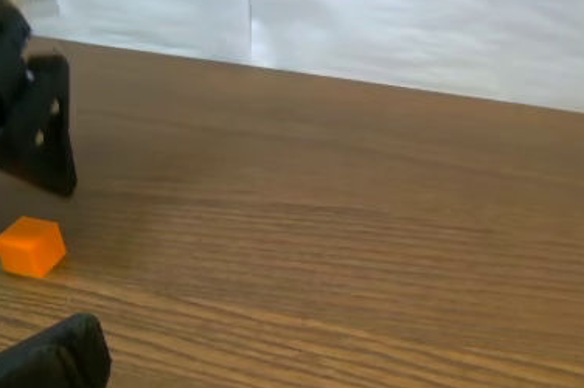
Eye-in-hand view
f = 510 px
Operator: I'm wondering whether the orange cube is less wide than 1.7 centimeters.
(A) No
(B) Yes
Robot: (A) No
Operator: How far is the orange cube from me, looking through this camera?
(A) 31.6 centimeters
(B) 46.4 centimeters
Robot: (A) 31.6 centimeters
